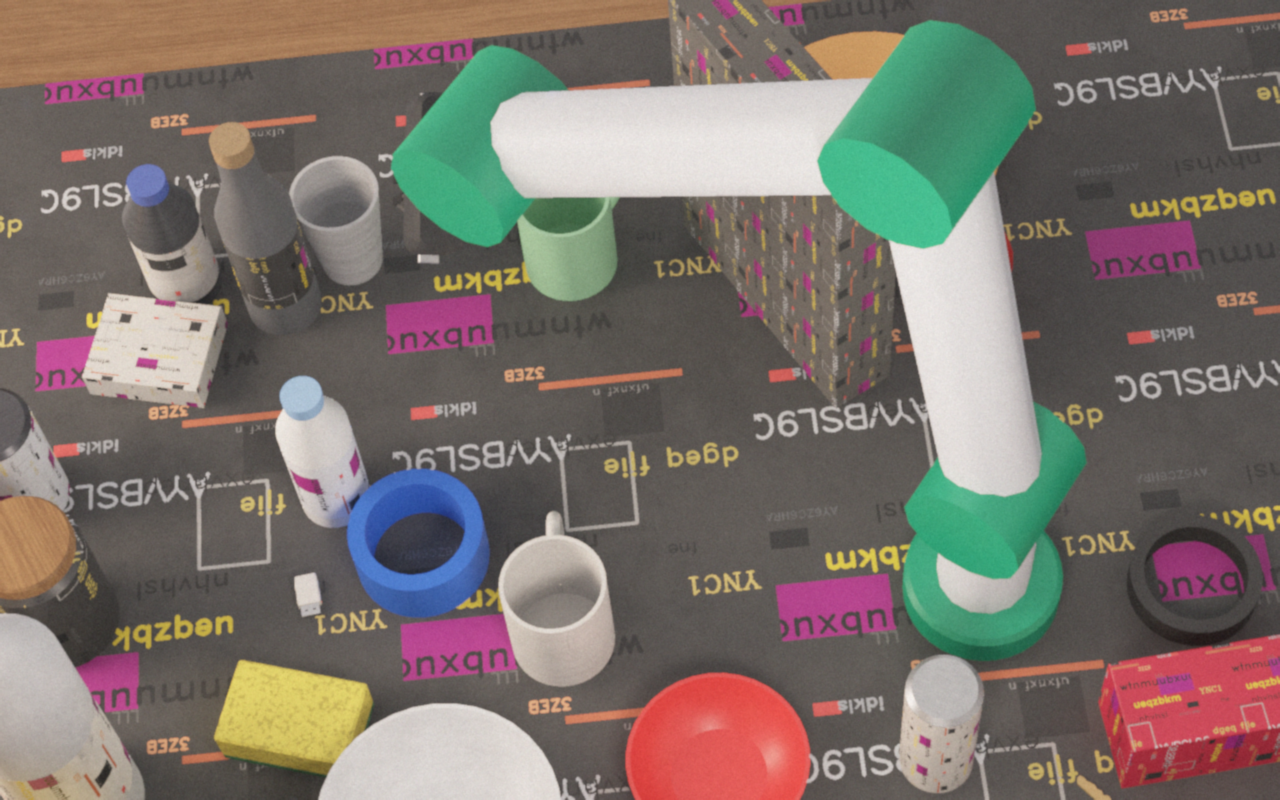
So how far away from us is the cup at (340, 217) in this picture?
1) 7 ft
2) 5 ft
1) 7 ft
Distance of the box at (155, 350) from the lens?
1) 7 ft
2) 5 ft
1) 7 ft
Can you tell how far the jar at (55, 577) is from the camera?
1) 13 ft
2) 3 ft
3) 6 ft
3) 6 ft
Give the depth of pixel (1152, 666) relative to the camera.
1) 6 ft
2) 12 ft
1) 6 ft
depth check: pixel (773, 8) vs pixel (1070, 453), which is farther
1) pixel (773, 8)
2) pixel (1070, 453)
1) pixel (773, 8)
Estimate how far the box at (155, 350) lies from the jar at (55, 577) in the physical scene.
1) 1 ft
2) 2 ft
1) 1 ft
depth of pixel (187, 396)
1) 7 ft
2) 47 ft
3) 13 ft
4) 24 ft
1) 7 ft
